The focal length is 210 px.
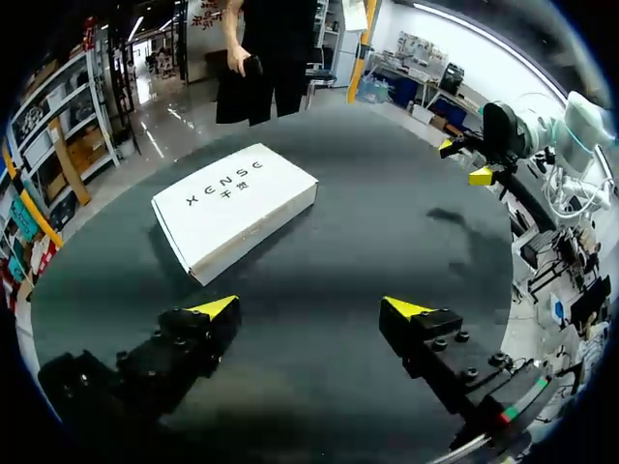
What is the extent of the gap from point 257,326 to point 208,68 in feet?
14.901

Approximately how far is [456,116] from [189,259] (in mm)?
4567

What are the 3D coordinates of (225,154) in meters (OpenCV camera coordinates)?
(-0.167, -0.143, 0.357)

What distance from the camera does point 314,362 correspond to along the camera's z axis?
17.5 centimetres

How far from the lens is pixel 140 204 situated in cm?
25.8

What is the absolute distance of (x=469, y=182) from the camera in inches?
8.66

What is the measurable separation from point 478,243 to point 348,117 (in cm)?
48.2

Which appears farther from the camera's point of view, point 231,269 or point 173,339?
point 231,269

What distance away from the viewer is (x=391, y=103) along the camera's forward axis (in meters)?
3.359

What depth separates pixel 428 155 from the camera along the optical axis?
18.92 inches

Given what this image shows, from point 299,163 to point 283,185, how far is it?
11.9 cm

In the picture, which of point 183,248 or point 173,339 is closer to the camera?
point 173,339

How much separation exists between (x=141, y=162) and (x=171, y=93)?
2.864 meters

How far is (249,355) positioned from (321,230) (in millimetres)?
181

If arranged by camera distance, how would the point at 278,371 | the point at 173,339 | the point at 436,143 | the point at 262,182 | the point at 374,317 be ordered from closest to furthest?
the point at 173,339
the point at 278,371
the point at 374,317
the point at 262,182
the point at 436,143

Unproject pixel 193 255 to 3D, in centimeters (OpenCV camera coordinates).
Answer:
(-11.8, 2.9, 18.0)

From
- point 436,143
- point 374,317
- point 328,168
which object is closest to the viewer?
point 374,317

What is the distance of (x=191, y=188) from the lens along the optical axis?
0.763ft

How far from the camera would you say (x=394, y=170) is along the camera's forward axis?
394 mm

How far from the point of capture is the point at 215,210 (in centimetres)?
21.8

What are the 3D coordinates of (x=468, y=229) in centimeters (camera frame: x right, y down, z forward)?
(31.7, 0.5, 32.3)

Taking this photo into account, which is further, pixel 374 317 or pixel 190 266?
pixel 374 317

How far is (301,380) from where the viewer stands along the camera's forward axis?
0.161 meters
